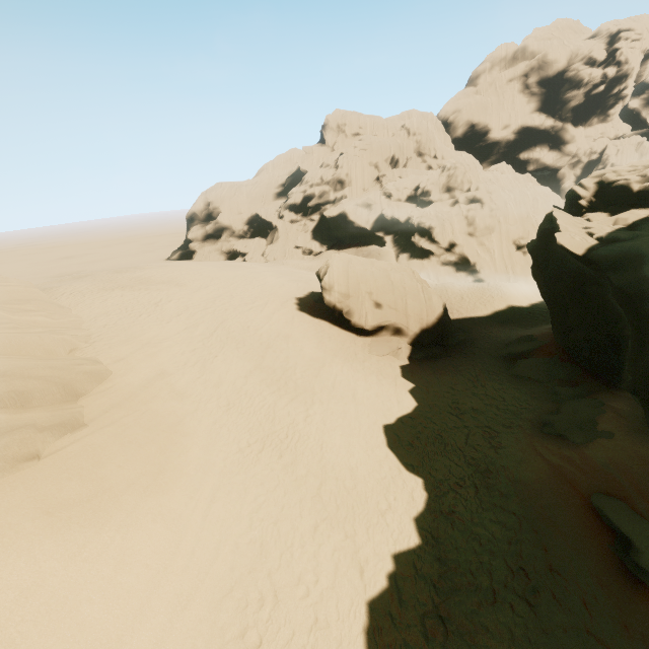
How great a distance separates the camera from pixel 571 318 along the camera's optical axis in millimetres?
16219

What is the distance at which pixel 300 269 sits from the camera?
4712 centimetres

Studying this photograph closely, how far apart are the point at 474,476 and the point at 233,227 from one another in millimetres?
68171

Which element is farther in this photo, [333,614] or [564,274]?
[564,274]

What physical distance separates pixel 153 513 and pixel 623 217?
69.8 ft

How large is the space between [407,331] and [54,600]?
19270 millimetres

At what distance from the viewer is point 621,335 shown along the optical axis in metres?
14.3

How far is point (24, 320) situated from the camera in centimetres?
1552

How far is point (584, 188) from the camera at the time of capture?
17.8m

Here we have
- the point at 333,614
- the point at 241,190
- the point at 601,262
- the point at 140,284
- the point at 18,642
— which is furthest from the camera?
the point at 241,190

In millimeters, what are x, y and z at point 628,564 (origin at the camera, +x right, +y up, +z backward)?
(7517, -5936, -8031)

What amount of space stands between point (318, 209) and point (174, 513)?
57.4 m

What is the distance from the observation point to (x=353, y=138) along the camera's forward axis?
67.5 metres

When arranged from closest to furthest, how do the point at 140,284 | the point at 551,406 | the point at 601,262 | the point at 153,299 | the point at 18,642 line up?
the point at 18,642 < the point at 601,262 < the point at 551,406 < the point at 153,299 < the point at 140,284

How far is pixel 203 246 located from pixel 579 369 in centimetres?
7274

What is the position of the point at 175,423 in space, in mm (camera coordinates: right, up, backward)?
(-5558, -3699, -12141)

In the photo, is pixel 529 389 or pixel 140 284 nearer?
pixel 529 389

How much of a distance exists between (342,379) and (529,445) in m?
8.32

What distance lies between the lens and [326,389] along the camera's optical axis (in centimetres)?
1552

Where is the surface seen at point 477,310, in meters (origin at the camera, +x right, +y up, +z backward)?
(13.71, 1.23, -29.16)

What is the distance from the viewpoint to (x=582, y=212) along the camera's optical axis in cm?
1708

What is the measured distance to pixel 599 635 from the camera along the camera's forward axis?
7344mm
